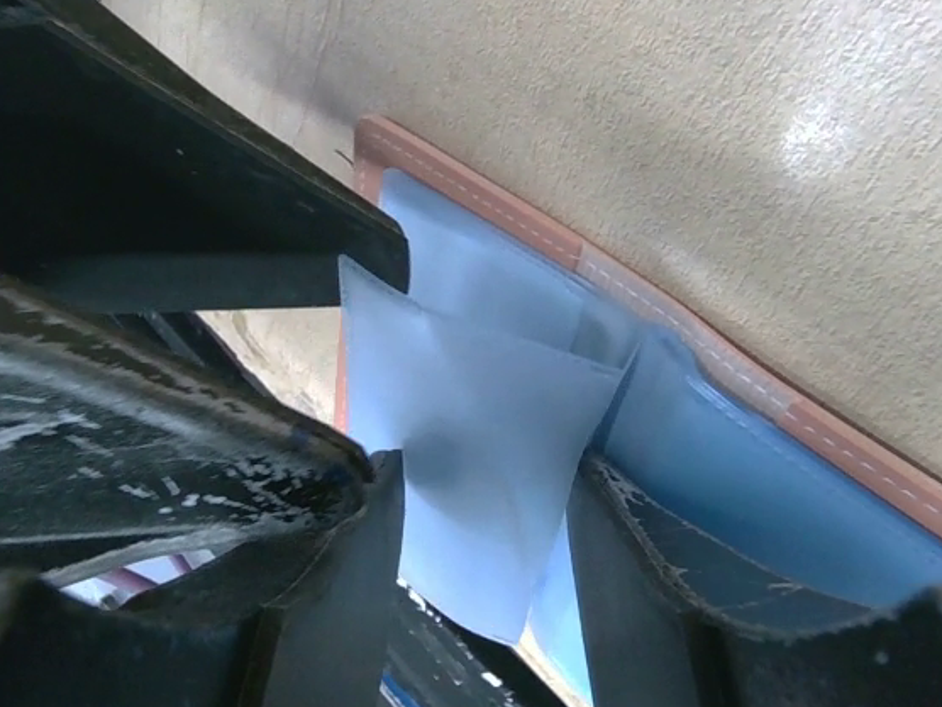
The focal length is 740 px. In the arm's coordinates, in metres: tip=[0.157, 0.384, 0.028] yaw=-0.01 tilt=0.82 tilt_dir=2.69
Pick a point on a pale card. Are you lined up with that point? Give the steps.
Pale card: pixel (488, 414)
Going straight down, the gripper lands at: (482, 469)
Error right in the image ≈ 0.009 m
Error up in the image ≈ 0.020 m
Image right, in the arm's axes = (cos(yaw), sin(yaw)) = (cos(-0.01), sin(-0.01)) = (1.000, -0.010)
Image up, in the arm's axes = (-sin(yaw), cos(yaw)) = (0.010, 1.000)
Move = error right * image right + error up * image up = 0.009 * (1.000, -0.010) + 0.020 * (0.010, 1.000) = (0.009, 0.020) m
Goal = tip + move = (0.157, 0.384) + (0.009, 0.020) = (0.166, 0.404) m
Length of the move = sqrt(0.009^2 + 0.020^2) = 0.022 m
Lined up (within 0.02 m)? 0.022 >= 0.02, so no
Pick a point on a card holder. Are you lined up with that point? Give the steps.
Card holder: pixel (844, 433)
Going straight down, the gripper lands at: (482, 469)
Error right in the image ≈ 0.060 m
Error up in the image ≈ 0.030 m
Image right, in the arm's axes = (cos(yaw), sin(yaw)) = (cos(-0.01), sin(-0.01)) = (1.000, -0.010)
Image up, in the arm's axes = (-sin(yaw), cos(yaw)) = (0.010, 1.000)
Move = error right * image right + error up * image up = 0.060 * (1.000, -0.010) + 0.030 * (0.010, 1.000) = (0.060, 0.029) m
Goal = tip + move = (0.157, 0.384) + (0.060, 0.029) = (0.217, 0.413) m
Length of the move = sqrt(0.060^2 + 0.029^2) = 0.067 m
Lined up (within 0.02 m)? 0.067 >= 0.02, so no
